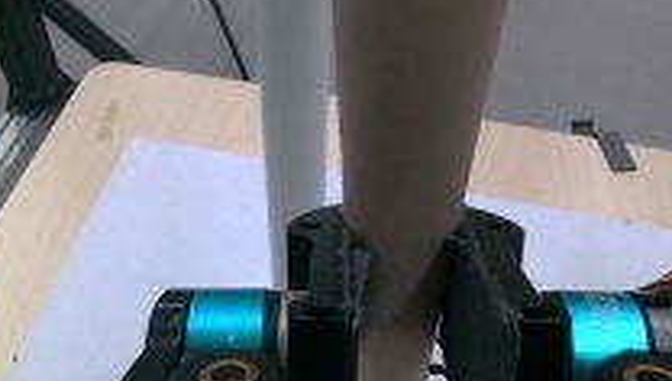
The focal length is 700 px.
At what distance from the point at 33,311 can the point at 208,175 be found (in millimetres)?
152

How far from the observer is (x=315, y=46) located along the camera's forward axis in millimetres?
168

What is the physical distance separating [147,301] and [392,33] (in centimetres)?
39.8

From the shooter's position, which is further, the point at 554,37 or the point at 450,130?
the point at 554,37

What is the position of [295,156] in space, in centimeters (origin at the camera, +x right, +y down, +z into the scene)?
(-1.1, -0.9, 19.5)

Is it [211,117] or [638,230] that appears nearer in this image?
[638,230]

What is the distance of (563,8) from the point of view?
180.0cm

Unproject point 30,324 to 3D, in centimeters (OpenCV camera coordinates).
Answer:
(-19.8, 8.7, 44.6)

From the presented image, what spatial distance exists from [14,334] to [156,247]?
0.345ft

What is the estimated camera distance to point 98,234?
18.74 inches

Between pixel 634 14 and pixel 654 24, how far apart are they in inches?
2.15

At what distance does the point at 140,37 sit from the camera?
163.4 cm

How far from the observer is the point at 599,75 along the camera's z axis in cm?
162.4

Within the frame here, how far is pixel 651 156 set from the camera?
1.879ft

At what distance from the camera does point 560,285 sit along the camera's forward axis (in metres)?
0.464

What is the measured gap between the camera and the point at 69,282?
0.448 metres

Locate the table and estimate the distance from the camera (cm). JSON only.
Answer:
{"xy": [130, 121], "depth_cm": 57.7}

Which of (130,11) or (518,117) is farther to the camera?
(130,11)
